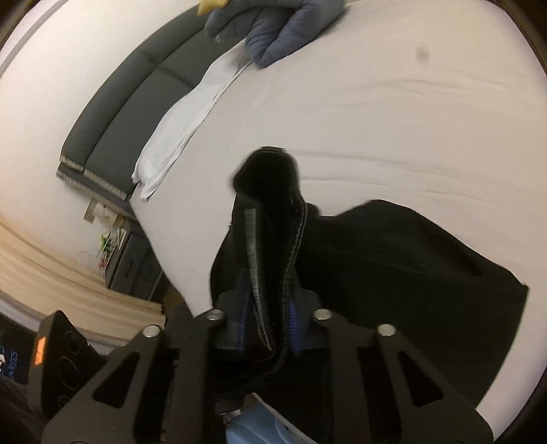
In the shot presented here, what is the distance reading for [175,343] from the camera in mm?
62

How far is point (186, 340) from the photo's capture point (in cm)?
6.2

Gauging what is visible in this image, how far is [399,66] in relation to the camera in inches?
12.10

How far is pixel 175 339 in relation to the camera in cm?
6.4

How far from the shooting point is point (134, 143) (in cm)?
116.1

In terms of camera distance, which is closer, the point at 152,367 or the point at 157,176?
the point at 152,367

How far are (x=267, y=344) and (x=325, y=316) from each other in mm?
31

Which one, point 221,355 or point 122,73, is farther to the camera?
point 122,73

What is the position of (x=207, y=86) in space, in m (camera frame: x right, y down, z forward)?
(-0.399, -0.843, 1.072)

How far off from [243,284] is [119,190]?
4.990 feet

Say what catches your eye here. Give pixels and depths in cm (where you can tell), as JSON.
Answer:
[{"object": "pants", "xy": [393, 260]}, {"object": "headboard", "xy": [130, 113], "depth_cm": 108.9}]

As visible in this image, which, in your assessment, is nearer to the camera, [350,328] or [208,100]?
[350,328]

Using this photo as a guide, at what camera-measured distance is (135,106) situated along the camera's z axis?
1.095 meters

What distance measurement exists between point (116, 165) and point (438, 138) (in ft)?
5.306

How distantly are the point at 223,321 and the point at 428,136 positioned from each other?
0.334 meters

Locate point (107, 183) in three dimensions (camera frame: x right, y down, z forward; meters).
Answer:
(-1.141, -0.268, 1.119)

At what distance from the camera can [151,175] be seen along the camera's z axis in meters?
0.978

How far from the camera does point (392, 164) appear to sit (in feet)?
0.844
